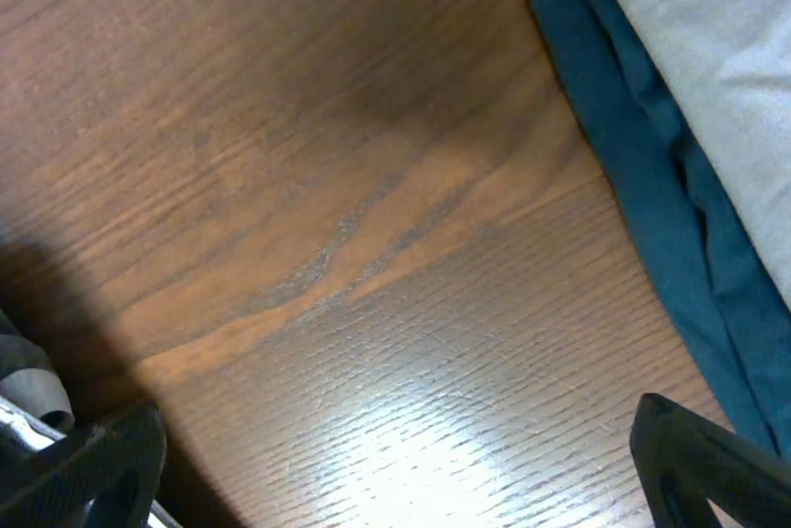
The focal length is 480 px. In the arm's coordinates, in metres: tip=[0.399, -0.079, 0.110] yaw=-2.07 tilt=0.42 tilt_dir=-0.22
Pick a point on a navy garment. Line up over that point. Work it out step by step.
Navy garment: pixel (731, 317)
Where the gripper would land: (428, 333)
Offset right in the image: about 0.125 m
Offset up in the image: about 0.011 m
Image right, in the arm's axes = (cos(yaw), sin(yaw)) = (cos(-2.07), sin(-2.07)) = (-0.479, -0.878)
Image up, in the arm's axes = (-sin(yaw), cos(yaw)) = (0.878, -0.479)
Move = offset right * image right + offset up * image up = 0.125 * (-0.479, -0.878) + 0.011 * (0.878, -0.479) = (-0.050, -0.115) m
New position = tip + move = (0.399, -0.079) + (-0.050, -0.115) = (0.349, -0.194) m
Distance to move = sqrt((-0.050)^2 + (-0.115)^2) = 0.125 m
Lined up before moving (within 0.02 m)? 0.125 >= 0.02, so no
